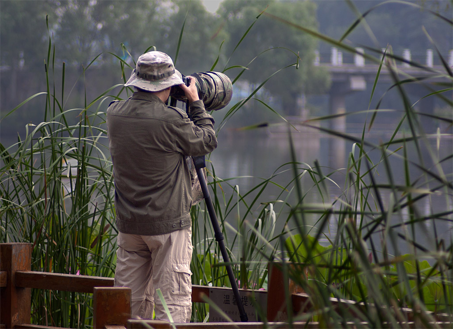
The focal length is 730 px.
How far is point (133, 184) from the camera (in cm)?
351.4
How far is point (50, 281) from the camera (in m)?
3.42
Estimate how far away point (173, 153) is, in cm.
352.0
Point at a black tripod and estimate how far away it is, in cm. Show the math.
Pixel: (215, 224)
Edges: (175, 99), (244, 321)
Size in the image = sqrt((244 - 175)**2 + (321 - 99)**2) = 232 px
Actual size ~ 115.0 cm
Depth = focal length * actual size / size in the image = 730 * 115.0 / 232 = 361.9 cm
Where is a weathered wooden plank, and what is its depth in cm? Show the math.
Pixel: (61, 281)
Edges: (16, 278), (113, 284)
Size in the image = sqrt((113 - 16)**2 + (284 - 278)**2) = 97 px
Actual size ~ 45.3 cm
Depth = focal length * actual size / size in the image = 730 * 45.3 / 97 = 340.9 cm
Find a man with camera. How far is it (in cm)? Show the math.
Pixel: (155, 185)
Edges: (155, 317), (157, 51)
Size in the image = sqrt((157 - 155)**2 + (317 - 51)**2) = 266 px
Actual size ~ 127.9 cm
Depth = focal length * actual size / size in the image = 730 * 127.9 / 266 = 351.0 cm
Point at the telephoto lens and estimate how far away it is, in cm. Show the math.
Pixel: (208, 89)
Edges: (171, 88), (232, 90)
Size in the image = sqrt((232 - 171)**2 + (90 - 88)**2) = 61 px
Actual size ~ 31.6 cm
Depth = focal length * actual size / size in the image = 730 * 31.6 / 61 = 378.2 cm
